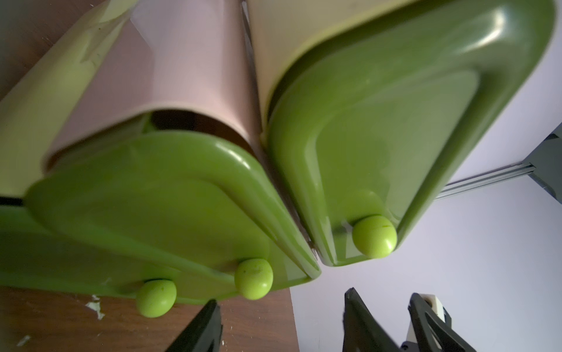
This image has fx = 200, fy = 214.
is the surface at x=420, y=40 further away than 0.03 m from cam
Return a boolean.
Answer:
true
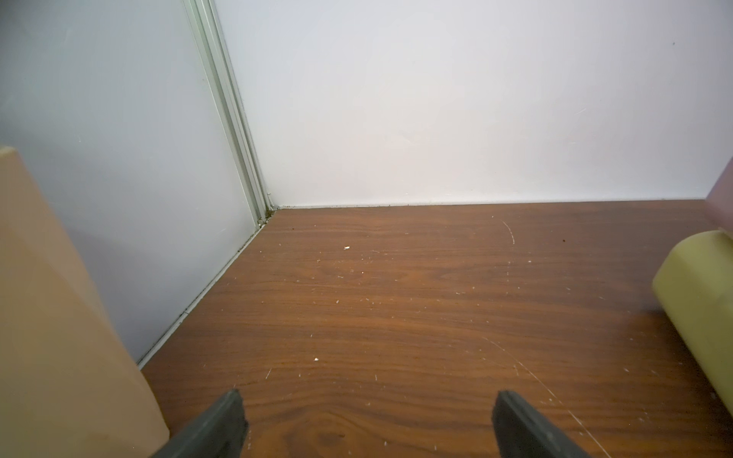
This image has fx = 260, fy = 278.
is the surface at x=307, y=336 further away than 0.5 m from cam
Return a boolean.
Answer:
false
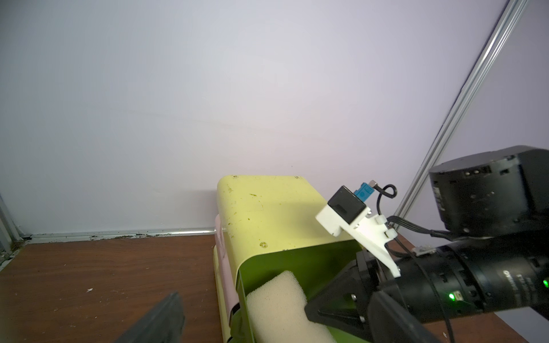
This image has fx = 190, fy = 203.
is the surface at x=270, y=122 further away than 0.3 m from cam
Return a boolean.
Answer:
true
